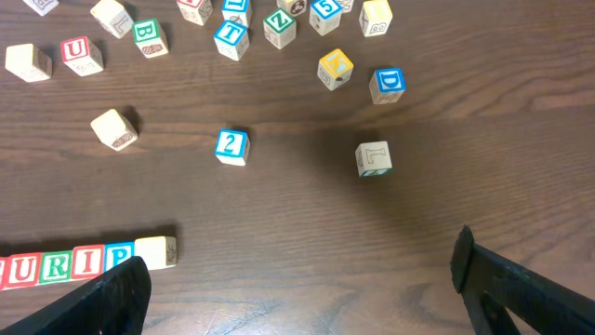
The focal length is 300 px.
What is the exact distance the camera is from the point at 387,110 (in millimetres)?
368

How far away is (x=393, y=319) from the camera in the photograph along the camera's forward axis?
1.006ft

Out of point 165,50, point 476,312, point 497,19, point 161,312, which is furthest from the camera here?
point 497,19

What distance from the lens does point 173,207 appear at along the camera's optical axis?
0.334m

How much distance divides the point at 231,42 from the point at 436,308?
1.217ft

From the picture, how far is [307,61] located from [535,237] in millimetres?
332

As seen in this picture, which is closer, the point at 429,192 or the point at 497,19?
the point at 429,192

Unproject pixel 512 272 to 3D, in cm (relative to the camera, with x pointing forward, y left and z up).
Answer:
(7.2, -5.2, -2.5)

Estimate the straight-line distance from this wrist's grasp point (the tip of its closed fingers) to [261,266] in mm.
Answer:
238

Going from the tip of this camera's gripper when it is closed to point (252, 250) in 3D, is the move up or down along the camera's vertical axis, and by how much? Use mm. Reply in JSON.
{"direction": "down", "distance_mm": 56}

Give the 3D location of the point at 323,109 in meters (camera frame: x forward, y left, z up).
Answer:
(0.367, -0.036, 0.069)

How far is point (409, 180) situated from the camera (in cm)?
34.5

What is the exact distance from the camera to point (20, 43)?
388 mm

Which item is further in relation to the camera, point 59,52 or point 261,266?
point 59,52

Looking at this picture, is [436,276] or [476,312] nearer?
[476,312]

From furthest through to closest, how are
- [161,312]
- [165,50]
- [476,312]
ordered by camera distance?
1. [165,50]
2. [161,312]
3. [476,312]

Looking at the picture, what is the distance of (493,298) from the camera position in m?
0.077

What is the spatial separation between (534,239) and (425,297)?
0.140 m

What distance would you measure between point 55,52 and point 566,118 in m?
0.649

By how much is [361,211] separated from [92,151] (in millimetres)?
318

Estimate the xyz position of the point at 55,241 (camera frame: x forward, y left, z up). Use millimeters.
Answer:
(323, 259, -82)

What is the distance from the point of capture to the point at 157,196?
0.337m

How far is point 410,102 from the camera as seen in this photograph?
0.371 metres

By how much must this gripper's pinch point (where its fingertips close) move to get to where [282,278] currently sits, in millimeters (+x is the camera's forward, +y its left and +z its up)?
(221, 13, -83)

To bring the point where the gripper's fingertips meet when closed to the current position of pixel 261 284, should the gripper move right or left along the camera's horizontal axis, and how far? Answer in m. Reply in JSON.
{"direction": "left", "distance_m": 0.034}

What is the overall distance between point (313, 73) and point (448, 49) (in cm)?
18.1

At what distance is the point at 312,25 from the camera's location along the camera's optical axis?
0.394 m
